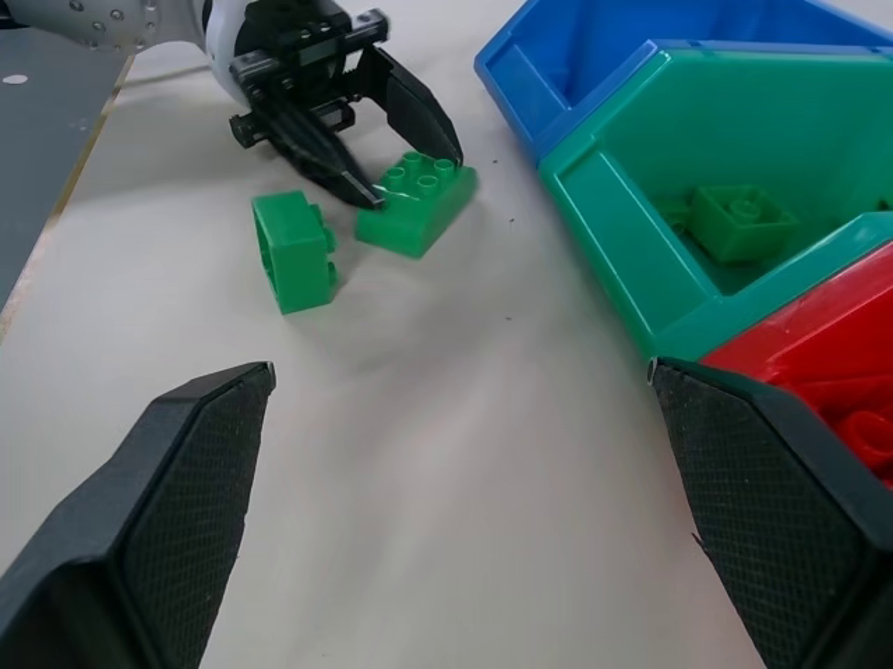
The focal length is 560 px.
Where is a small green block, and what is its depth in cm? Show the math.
Position in the image: (426, 191)
Edges: (381, 183), (449, 225)
Span in the image = sqrt((449 - 381)**2 + (225 - 183)**2) = 80 px
True span ~ 3.6 cm
Distance = focal length * true span / span in the image = 560 * 3.6 / 80 = 25.2 cm
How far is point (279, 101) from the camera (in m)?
0.239
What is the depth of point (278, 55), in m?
0.228
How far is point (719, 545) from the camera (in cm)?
8.0
